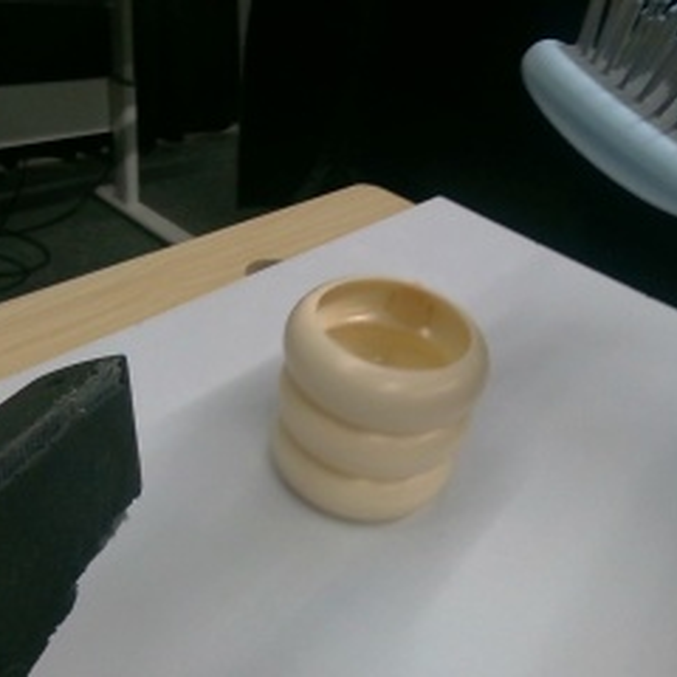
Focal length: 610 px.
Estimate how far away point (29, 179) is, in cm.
187.6
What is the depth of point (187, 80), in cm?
214.2
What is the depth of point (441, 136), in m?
1.374
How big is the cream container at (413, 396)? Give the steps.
True span ~ 12.7 cm
Edge pixels: (369, 521), (393, 279)
Span in pixels = sqrt((393 - 369)**2 + (521 - 279)**2) = 243 px
